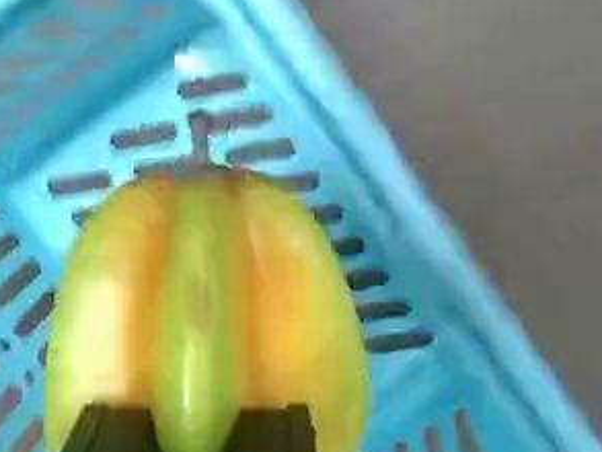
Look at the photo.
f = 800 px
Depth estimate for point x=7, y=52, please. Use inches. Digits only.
10.8

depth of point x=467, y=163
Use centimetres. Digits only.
42.3

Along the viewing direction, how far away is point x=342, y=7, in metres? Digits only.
0.403

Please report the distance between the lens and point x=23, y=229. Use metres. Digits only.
0.432

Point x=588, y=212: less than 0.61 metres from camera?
yes

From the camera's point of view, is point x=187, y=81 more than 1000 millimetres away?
no

